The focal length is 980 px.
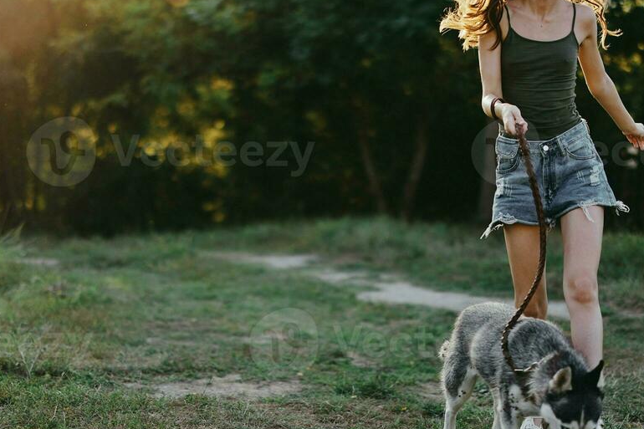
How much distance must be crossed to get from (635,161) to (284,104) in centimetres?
635

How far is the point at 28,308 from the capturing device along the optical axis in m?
7.25

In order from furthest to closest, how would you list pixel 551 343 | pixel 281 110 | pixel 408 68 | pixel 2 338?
pixel 281 110
pixel 408 68
pixel 2 338
pixel 551 343

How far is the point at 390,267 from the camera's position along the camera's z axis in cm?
1117

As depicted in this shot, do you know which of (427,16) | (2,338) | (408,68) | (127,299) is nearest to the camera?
(2,338)

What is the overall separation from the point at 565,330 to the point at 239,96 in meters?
10.3

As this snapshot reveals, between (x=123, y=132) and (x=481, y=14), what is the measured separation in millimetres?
13984

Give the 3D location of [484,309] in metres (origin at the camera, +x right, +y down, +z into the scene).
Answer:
(0.71, 0.41, 4.25)

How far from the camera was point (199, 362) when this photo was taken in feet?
19.8

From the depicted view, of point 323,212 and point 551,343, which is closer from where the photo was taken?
point 551,343

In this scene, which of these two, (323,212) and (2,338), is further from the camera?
(323,212)

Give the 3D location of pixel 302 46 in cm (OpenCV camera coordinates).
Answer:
(-25, -212, 1227)

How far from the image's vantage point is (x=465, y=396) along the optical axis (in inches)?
167

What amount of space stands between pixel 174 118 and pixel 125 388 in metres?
12.8

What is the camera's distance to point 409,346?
6743 millimetres

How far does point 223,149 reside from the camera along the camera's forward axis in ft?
59.3

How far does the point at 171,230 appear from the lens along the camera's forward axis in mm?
17548

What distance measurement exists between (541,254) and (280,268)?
7.51m

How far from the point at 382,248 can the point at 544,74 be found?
7992 mm

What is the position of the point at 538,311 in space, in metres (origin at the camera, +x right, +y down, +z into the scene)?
(0.93, 0.42, 4.22)

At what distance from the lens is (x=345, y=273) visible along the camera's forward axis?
35.7 ft

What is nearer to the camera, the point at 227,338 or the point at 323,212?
the point at 227,338

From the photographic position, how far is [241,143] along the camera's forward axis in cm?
1768
